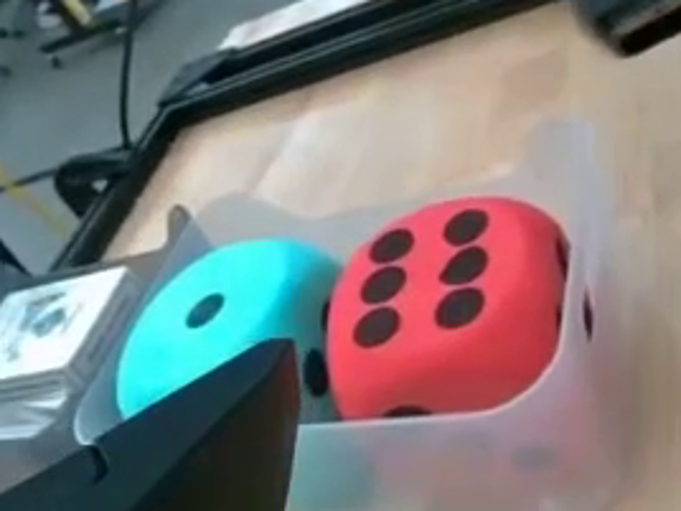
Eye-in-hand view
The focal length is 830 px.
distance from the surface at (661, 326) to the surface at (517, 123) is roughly 7.5 inches
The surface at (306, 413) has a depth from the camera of 11.8 inches.
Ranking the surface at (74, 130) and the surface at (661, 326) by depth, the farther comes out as the surface at (74, 130).
